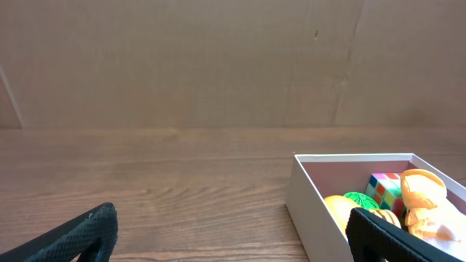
the colour cube located at 384,186 left/right from fingers: 22 cm to the right
tool tip to the colour cube located at 384,186 along axis: 20 cm
